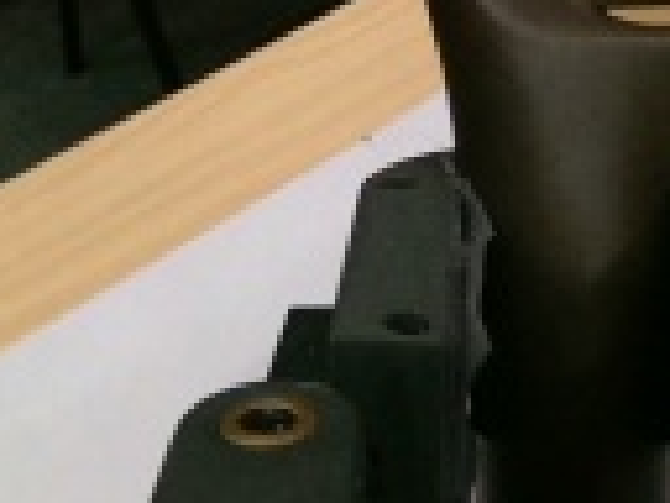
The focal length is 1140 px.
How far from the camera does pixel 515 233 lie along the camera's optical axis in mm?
99

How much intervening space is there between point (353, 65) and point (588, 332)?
374 mm

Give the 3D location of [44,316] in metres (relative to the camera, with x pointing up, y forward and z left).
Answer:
(-0.021, 0.387, 0.093)

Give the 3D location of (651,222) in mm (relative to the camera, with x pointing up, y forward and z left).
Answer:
(3, 97, -28)

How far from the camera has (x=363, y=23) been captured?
1.590ft

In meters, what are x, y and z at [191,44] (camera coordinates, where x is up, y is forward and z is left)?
(0.284, 1.606, 0.192)

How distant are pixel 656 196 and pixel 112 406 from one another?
253 mm

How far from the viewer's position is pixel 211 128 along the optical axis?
0.447 m

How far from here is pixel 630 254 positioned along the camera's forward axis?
9.7 centimetres

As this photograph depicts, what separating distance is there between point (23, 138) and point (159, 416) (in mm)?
1267

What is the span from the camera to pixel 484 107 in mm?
99

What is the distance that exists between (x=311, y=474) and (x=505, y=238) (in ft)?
0.122

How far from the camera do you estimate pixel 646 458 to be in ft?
0.326

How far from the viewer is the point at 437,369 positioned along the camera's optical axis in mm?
77

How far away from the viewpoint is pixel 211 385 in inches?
12.89

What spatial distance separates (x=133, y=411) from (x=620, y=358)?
245mm

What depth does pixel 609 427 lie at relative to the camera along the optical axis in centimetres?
9.8

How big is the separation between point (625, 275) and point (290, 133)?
1.131 feet
